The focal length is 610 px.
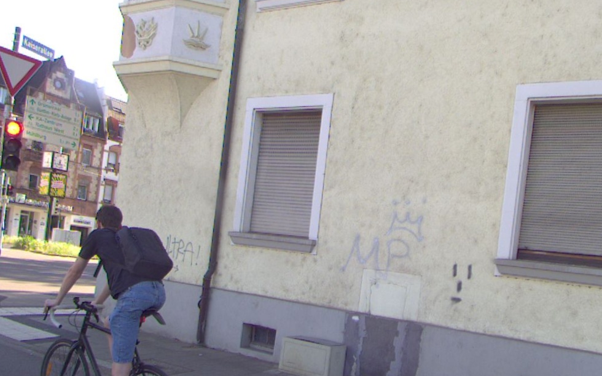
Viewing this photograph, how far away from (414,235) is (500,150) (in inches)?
54.3

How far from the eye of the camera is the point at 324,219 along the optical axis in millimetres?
8125

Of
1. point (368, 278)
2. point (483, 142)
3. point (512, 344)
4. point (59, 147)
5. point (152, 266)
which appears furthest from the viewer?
point (59, 147)

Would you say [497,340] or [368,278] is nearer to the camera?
[497,340]

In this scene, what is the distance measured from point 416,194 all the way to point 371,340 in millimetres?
1819

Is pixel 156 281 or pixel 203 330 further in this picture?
pixel 203 330

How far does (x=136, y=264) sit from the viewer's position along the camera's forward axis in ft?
13.9

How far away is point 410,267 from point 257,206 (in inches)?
108

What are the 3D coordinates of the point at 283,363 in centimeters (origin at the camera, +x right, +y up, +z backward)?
(-22, -213, -753)

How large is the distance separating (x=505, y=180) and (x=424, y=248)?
4.01 ft

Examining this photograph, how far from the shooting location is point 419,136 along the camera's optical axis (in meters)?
7.47

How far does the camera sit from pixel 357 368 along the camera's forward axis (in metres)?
7.38

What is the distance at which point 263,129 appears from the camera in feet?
30.2

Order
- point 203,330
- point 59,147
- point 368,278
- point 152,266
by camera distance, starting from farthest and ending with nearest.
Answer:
point 59,147, point 203,330, point 368,278, point 152,266

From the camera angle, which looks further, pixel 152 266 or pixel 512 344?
pixel 512 344

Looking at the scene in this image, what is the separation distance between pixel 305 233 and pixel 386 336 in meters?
1.95

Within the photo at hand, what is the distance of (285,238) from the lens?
8517 mm

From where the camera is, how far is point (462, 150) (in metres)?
7.13

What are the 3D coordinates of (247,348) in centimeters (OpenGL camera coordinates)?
(-77, -221, -863)

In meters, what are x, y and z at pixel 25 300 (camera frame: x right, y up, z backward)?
(-5.50, -2.20, -12.48)

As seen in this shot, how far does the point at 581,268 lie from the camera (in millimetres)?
6240

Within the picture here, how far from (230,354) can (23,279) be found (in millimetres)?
12026

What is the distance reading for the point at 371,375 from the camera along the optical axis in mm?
7224
